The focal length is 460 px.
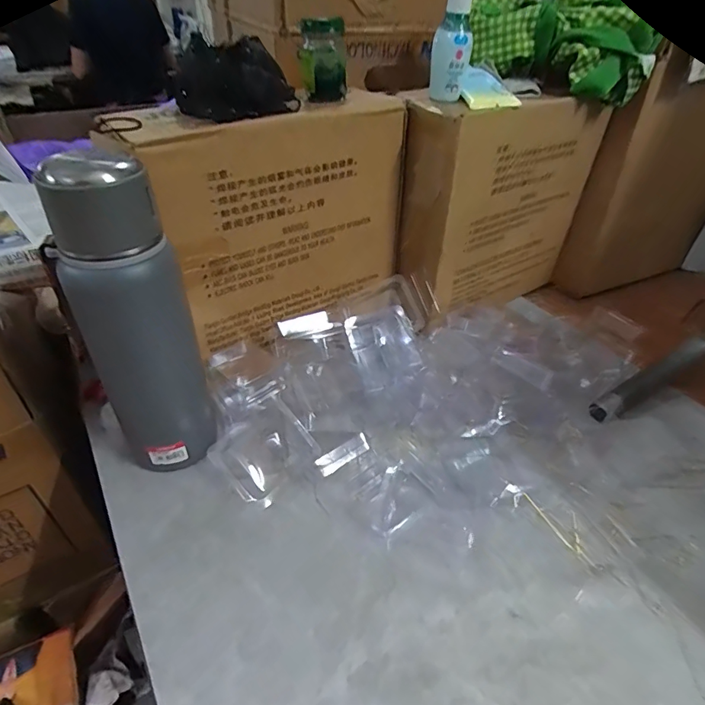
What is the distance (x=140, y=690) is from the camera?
521mm

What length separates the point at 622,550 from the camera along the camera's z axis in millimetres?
391

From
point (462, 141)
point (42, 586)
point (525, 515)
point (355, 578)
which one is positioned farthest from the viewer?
point (42, 586)

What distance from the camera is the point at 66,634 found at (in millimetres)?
576

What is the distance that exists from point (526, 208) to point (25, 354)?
0.658 metres

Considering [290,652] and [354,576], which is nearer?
[290,652]

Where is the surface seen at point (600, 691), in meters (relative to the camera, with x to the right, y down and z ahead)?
(0.169, 0.231, 0.313)

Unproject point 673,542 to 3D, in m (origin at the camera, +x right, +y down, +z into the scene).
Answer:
(0.280, 0.166, 0.400)

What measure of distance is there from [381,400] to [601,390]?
0.809 ft

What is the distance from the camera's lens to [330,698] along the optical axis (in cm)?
30.4

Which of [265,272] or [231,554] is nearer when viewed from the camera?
[231,554]

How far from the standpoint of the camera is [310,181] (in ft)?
1.488

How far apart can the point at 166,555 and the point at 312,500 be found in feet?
0.417

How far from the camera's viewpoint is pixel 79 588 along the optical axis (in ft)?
2.245

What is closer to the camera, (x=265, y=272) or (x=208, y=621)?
(x=208, y=621)

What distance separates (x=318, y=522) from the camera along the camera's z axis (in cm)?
39.8

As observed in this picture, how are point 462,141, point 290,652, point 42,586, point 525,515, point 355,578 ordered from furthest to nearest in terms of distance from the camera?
point 42,586, point 462,141, point 525,515, point 355,578, point 290,652

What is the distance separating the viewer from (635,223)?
0.686m

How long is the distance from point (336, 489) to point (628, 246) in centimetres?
60.2

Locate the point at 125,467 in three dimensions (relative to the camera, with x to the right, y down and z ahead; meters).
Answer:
(-0.222, 0.112, 0.447)

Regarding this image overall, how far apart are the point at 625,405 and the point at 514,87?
0.384 meters

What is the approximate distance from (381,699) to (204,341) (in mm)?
346

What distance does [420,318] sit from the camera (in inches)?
22.84
